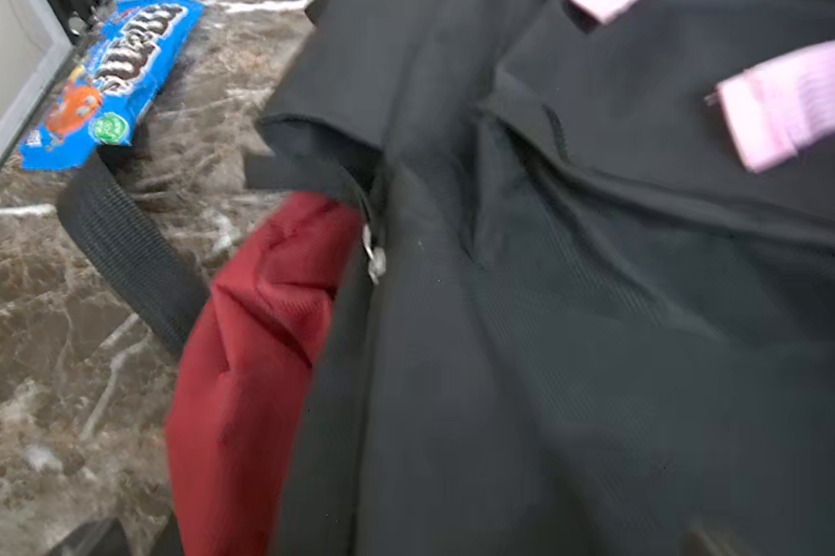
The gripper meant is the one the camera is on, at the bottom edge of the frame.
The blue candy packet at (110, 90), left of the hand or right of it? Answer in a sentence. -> To center on the blue candy packet at (110, 90), the arm must translate left.
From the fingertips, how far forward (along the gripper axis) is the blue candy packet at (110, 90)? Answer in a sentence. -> Counting only the direction the gripper points, the blue candy packet at (110, 90) is ahead of the jaw tips by 227 mm.
